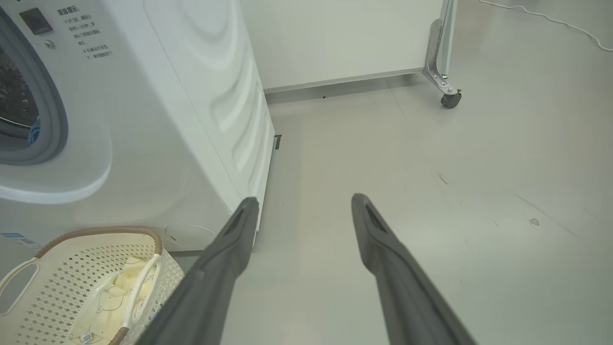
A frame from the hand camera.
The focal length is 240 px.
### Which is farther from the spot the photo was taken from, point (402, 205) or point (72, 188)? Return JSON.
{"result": "point (402, 205)"}

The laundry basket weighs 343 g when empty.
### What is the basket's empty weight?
343 g

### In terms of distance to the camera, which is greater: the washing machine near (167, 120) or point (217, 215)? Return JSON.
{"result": "point (217, 215)"}

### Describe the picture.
A two-fingered gripper points over a grey floor, with a white front-loading washing machine and a basket of cloth on the left and a white panel on a caster at the back.

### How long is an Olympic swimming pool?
An Olympic swimming pool is 50 metres long.

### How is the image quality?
The picture looks hazy and low in contrast, with the nearby gripper fingers somewhat blurred.

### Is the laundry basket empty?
No, there is some pale yellowish cloth in it.

